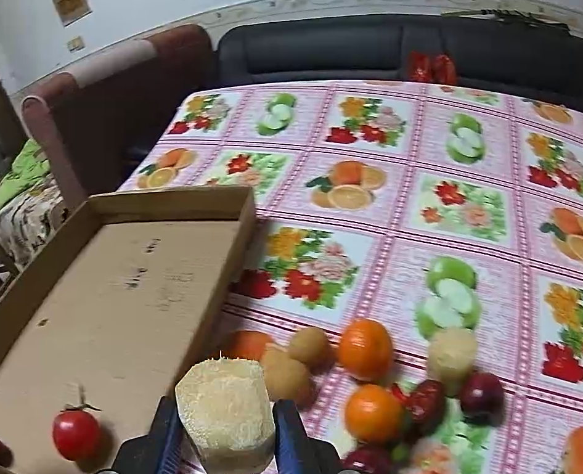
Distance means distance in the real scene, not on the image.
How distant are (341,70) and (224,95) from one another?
99.4 centimetres

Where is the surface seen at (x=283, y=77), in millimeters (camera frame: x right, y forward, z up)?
(-11, 1500, 669)

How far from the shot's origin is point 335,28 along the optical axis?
1.370 m

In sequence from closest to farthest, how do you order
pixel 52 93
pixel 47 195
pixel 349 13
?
pixel 52 93
pixel 349 13
pixel 47 195

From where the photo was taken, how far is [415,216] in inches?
13.63

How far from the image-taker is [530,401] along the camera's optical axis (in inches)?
7.46

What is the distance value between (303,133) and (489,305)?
0.312 meters

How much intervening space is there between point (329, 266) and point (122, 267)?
7.60 inches

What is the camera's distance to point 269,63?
1500 mm

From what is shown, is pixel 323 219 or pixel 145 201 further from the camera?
pixel 145 201

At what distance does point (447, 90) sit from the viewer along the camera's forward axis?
46.7 centimetres

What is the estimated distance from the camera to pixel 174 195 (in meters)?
0.386

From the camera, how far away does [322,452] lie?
0.083 metres

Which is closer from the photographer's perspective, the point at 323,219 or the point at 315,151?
the point at 323,219

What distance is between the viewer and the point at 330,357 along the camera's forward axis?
9.45 inches

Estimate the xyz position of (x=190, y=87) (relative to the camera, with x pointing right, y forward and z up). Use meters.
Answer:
(-0.439, 1.651, 0.720)

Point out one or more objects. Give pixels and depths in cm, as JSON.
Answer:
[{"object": "small tomato", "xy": [76, 434], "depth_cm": 17.4}, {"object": "pale chunk", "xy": [452, 352], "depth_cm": 19.5}, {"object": "fruit-print tablecloth", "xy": [492, 208], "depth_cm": 34.3}, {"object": "tray", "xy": [116, 312], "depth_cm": 28.9}]

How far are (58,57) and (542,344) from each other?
2.994m
